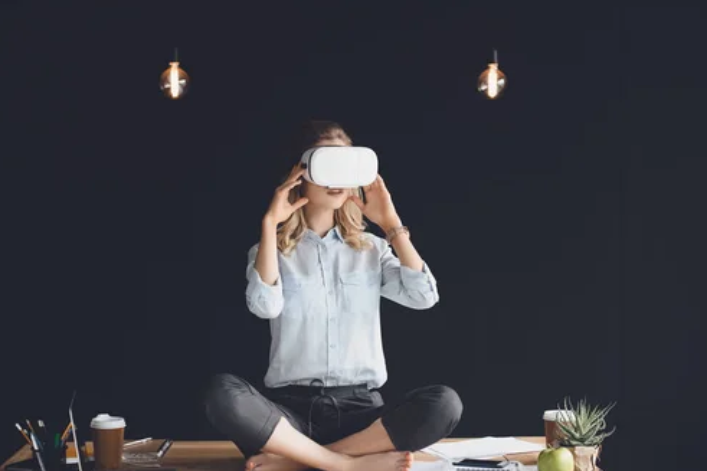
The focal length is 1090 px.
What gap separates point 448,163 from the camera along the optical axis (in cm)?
434

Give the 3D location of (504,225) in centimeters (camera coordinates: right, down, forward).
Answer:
(61, -4, 437)

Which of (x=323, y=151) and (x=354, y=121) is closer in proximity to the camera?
(x=323, y=151)

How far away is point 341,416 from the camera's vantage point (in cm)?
344

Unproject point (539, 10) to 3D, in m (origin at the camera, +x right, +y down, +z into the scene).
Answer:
(0.75, -0.90, 4.37)

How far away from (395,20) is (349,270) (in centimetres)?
124

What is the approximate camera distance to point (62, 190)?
424 centimetres

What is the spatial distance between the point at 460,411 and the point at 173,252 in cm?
147

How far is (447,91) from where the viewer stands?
434 cm

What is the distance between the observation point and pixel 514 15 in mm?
4365

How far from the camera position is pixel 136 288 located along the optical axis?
14.0 feet

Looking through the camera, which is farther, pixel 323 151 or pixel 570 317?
pixel 570 317

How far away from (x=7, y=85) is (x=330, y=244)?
152 cm

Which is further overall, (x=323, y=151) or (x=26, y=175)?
(x=26, y=175)

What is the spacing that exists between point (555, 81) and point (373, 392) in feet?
5.16

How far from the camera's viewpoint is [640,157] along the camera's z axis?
440 centimetres

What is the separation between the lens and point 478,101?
4.35 m

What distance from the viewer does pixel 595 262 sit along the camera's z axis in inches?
174

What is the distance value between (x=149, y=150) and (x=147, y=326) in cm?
68

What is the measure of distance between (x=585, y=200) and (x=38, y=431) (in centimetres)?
232

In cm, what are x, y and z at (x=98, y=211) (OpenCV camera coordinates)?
(-98, -9, 424)
